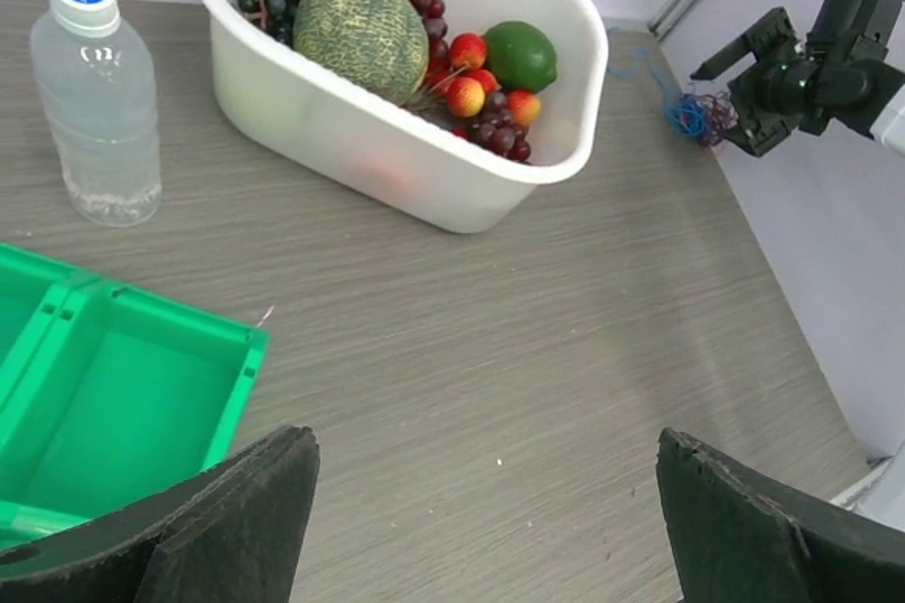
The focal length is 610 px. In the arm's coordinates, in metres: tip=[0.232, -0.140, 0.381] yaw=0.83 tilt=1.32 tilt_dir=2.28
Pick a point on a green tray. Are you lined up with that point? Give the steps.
Green tray: at (126, 404)
Going straight down, the gripper lands at: (284, 565)
Offset right in the picture ≈ -0.125 m
Offset up in the picture ≈ 0.105 m
Picture right, in the arm's axes = (cos(yaw), sin(yaw)) = (cos(0.83), sin(0.83)) = (0.675, 0.738)
Picture up, in the arm's axes = (-sin(yaw), cos(yaw)) = (-0.738, 0.675)
Move = offset right × picture right + offset up × picture up = -0.125 × (0.675, 0.738) + 0.105 × (-0.738, 0.675) = (-0.162, -0.021) m
New position = tip + move = (0.232, -0.140) + (-0.162, -0.021) = (0.070, -0.161) m
Distance to move = √((-0.162)² + (-0.021)²) = 0.163 m
Lined up (within 0.02 m)? 0.163 ≥ 0.02, so no
